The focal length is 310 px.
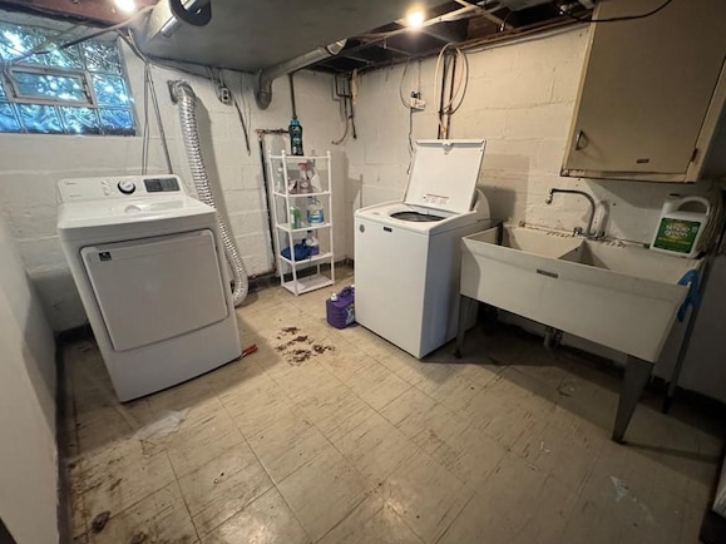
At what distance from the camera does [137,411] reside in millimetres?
1725

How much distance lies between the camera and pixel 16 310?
1.53 m

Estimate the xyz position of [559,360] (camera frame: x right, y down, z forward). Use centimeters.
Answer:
(133, 60, 206)

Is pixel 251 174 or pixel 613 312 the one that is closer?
pixel 613 312

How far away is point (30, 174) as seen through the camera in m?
2.02

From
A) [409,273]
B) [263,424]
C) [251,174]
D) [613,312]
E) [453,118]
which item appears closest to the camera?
[613,312]

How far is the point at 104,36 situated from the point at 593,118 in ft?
9.56

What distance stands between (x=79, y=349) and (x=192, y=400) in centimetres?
114

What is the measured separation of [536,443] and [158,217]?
2.17 metres

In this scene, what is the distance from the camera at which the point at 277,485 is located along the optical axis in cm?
134

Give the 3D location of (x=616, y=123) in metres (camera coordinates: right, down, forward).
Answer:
(1.13, -0.66, 1.37)

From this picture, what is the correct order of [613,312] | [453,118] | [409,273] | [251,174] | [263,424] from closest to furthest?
[613,312] → [263,424] → [409,273] → [453,118] → [251,174]

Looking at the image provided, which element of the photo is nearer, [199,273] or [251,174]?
[199,273]

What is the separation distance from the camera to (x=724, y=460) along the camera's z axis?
4.41 ft

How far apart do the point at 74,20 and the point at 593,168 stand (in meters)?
3.02

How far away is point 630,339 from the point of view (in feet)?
4.29

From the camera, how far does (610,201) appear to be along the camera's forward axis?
1.78 metres

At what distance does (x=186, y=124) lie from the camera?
238 cm

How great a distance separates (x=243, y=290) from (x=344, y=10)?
7.01 feet

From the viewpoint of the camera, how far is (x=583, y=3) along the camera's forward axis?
1480 mm

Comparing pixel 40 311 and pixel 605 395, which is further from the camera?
pixel 40 311

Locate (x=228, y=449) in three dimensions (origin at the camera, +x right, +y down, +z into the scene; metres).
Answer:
(-0.63, 0.85, 1.50)

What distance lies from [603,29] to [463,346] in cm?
183
